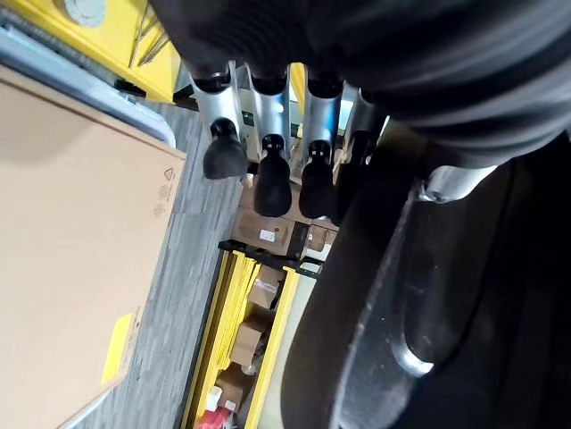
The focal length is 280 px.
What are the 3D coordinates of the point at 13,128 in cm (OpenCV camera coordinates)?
(-23.3, -8.5, 23.1)

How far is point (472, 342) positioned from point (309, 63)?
20.2 cm

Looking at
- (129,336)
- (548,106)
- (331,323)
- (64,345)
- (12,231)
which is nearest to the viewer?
(548,106)

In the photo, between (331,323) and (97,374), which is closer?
(331,323)

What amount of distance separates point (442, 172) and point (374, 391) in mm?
127

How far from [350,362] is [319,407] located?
0.019 metres

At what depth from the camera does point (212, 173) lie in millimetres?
126

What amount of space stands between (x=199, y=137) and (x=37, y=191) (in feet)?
3.701

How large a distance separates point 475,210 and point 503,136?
0.164 meters

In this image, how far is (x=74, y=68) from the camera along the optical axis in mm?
284

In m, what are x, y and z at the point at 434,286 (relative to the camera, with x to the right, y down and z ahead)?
(0.099, 0.039, 0.195)

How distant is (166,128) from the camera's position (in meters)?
0.451

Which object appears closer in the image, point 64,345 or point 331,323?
point 331,323

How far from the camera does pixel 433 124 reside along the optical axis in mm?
64

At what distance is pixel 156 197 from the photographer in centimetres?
43.3

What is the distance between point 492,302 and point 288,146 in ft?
0.571

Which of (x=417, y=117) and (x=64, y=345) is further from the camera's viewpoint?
(x=64, y=345)

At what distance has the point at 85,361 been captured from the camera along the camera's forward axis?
398 millimetres

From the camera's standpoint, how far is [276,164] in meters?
0.128

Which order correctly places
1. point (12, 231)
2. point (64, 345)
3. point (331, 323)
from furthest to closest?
point (64, 345) > point (12, 231) > point (331, 323)

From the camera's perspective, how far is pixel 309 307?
0.120 metres

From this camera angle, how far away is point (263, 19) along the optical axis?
65 mm

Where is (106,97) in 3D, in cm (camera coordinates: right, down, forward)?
(-21.4, -15.2, 32.1)
